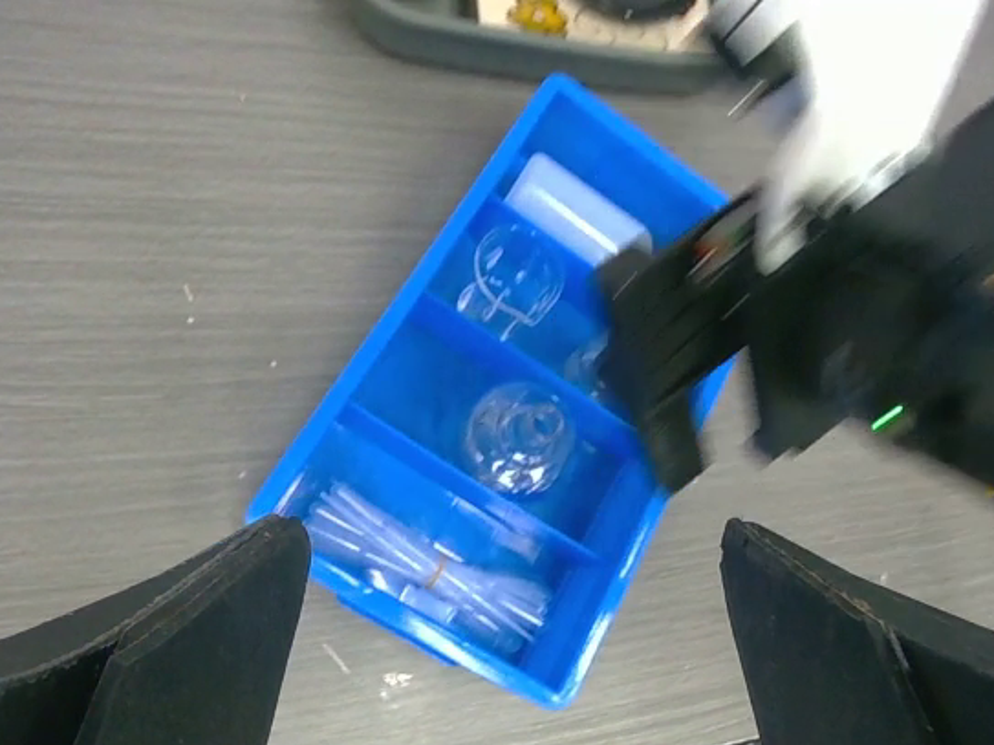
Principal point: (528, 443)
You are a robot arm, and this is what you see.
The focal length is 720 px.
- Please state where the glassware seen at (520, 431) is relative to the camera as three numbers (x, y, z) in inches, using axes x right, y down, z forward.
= [-0.2, -0.3, 16.5]
